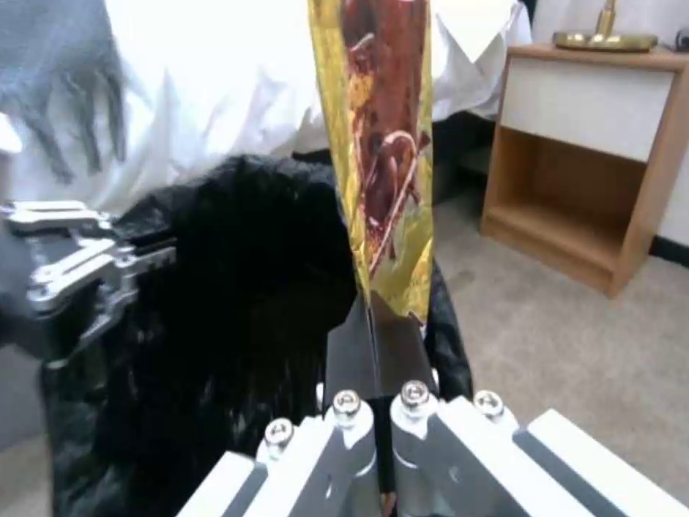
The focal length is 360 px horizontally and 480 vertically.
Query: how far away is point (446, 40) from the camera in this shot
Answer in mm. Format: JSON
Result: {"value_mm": 836}
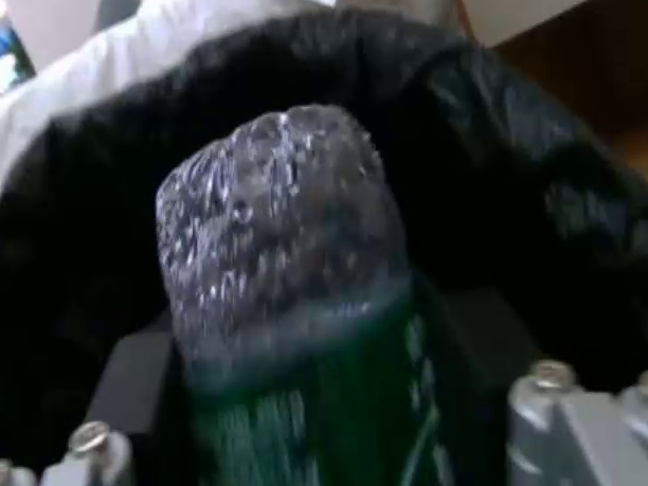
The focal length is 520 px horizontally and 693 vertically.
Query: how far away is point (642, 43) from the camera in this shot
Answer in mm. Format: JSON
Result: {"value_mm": 886}
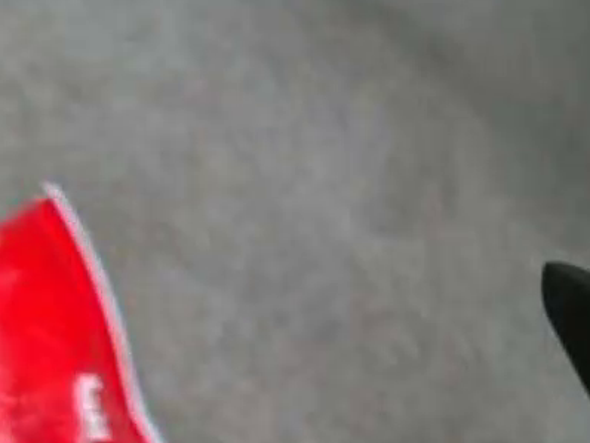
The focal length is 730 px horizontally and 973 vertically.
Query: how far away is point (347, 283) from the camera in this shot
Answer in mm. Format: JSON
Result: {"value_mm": 274}
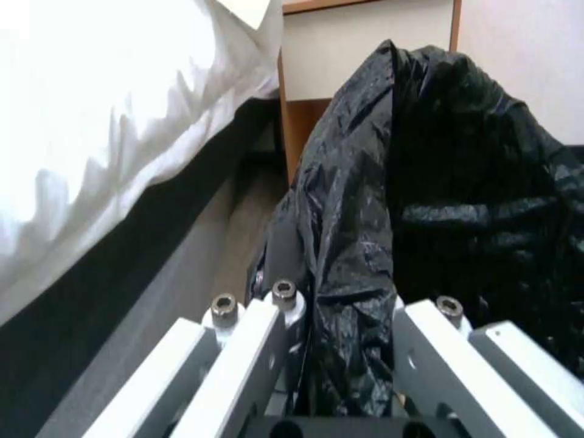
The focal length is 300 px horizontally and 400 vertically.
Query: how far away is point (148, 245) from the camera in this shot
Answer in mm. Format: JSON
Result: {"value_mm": 411}
